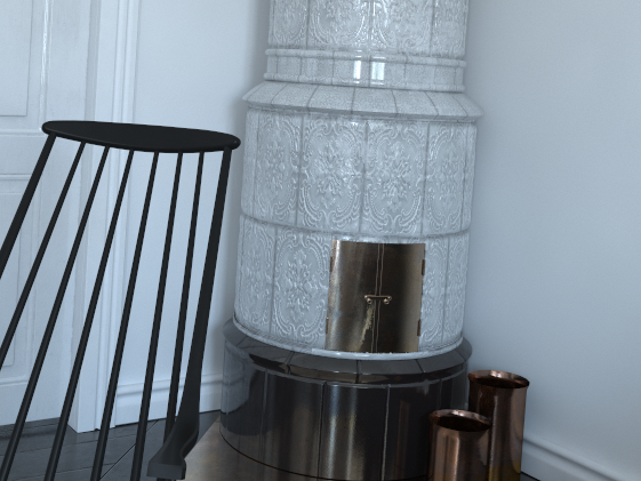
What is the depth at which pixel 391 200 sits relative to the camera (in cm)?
280

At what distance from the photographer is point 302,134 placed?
2.81m

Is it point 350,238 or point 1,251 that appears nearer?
point 1,251

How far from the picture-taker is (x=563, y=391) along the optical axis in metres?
2.95

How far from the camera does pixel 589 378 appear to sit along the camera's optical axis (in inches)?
113

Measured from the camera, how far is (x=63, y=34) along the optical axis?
9.53 feet

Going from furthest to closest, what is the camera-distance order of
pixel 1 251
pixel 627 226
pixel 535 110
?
pixel 535 110 > pixel 627 226 > pixel 1 251

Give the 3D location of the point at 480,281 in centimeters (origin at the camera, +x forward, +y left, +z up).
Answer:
(319, -49, -12)

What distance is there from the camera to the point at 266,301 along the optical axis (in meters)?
2.94

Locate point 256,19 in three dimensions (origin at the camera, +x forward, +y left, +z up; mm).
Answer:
(3220, 208, 717)

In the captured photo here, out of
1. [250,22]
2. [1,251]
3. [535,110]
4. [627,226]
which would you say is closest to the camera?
[1,251]

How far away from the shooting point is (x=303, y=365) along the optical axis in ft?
9.38

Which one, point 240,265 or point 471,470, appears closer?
point 471,470

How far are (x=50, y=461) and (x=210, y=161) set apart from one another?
161 centimetres

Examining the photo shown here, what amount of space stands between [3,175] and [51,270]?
33 cm

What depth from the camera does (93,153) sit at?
2948 mm

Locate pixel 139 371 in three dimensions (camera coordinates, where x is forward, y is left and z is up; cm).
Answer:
(321, 57, -41)

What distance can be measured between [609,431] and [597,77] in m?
0.96

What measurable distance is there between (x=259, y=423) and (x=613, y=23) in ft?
4.89

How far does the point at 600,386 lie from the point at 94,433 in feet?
4.83

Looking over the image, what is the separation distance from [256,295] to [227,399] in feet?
1.15

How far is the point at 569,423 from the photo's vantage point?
2940 mm

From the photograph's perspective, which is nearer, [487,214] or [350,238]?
[350,238]
